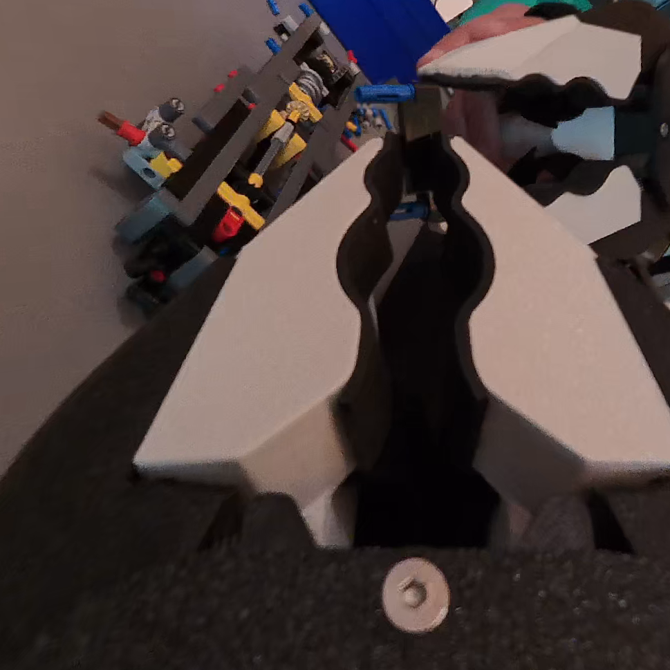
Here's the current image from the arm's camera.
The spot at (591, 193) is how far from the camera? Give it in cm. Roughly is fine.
~18 cm
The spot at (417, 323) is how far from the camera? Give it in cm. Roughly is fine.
~34 cm
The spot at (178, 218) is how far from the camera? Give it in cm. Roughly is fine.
~21 cm
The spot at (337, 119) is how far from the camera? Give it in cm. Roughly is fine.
~31 cm
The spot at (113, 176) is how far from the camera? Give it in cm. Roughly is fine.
~23 cm
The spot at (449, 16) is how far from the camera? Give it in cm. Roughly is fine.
~61 cm
